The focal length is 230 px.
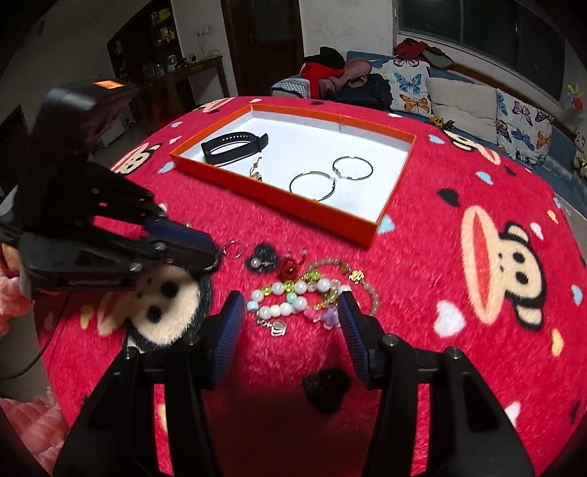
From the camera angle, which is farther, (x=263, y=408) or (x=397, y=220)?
(x=397, y=220)

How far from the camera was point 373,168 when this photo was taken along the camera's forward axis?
25.1cm

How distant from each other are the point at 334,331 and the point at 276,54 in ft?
8.44

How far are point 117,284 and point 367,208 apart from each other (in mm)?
212

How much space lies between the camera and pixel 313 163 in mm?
264

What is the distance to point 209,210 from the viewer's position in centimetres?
23.2

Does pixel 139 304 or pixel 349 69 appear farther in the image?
pixel 349 69

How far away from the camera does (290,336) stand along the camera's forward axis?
14.7 centimetres

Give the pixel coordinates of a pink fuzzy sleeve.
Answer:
[15, 294]

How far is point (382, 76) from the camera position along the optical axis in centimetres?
113.8

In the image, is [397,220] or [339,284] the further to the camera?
[397,220]

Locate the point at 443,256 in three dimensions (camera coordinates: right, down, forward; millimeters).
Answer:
(137, 16, 174)

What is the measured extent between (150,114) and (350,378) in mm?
3084

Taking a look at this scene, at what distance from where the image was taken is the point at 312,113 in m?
0.32

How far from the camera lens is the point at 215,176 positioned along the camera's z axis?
24.5 cm

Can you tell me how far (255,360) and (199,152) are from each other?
0.32 meters

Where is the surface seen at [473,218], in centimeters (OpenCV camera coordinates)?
(20.4, -2.3, 19.6)

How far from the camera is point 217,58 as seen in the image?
1769mm
